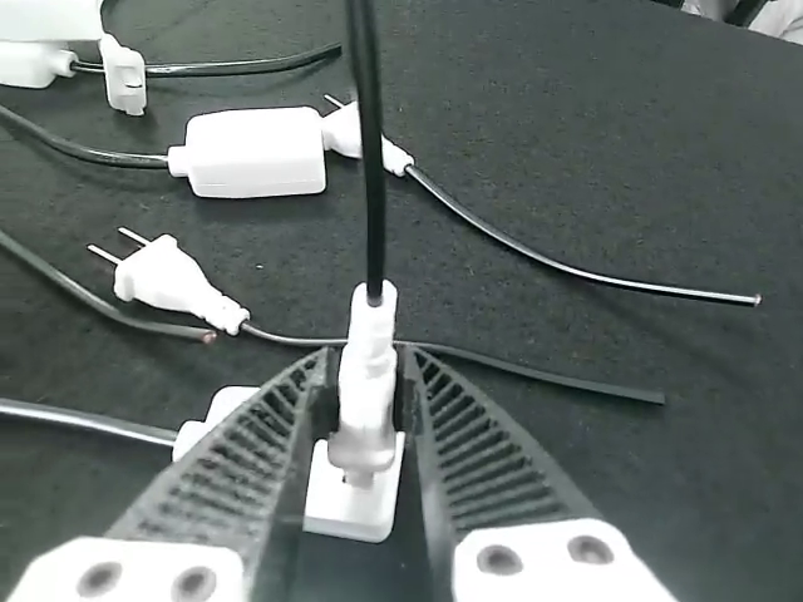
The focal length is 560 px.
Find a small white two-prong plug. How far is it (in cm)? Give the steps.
Pixel: (159, 276)
Edge pixels: (160, 308), (179, 248)
Size in pixels = √((179 - 160)² + (308 - 248)²) = 63 px
Real size ≈ 2.0 cm
Depth = focal length · real size / size in pixels = 560 · 2.0 / 63 = 17.8 cm
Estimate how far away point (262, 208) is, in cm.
19.7
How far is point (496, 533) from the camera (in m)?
0.080
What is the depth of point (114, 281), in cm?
17.6
